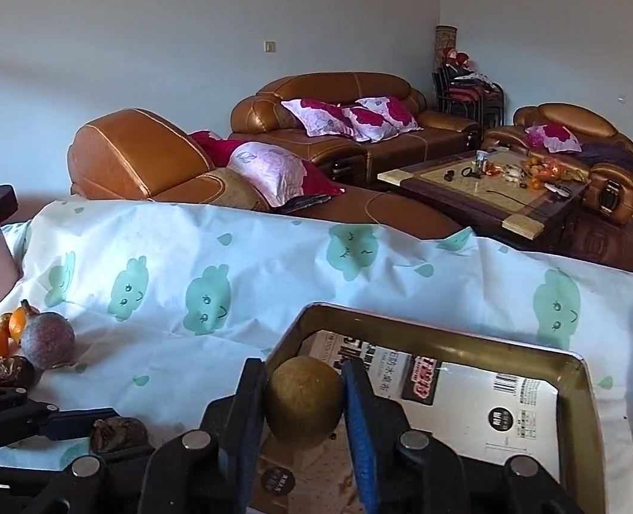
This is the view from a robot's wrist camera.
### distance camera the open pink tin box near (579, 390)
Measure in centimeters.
approximately 18.3 cm

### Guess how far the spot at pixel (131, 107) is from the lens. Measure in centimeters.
approximately 205.0 cm

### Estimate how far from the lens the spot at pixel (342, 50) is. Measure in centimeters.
approximately 301.8 cm

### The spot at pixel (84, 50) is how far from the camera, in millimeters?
approximately 1678 mm

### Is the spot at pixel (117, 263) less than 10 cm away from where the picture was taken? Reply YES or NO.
NO

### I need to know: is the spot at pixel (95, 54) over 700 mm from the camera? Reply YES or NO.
YES

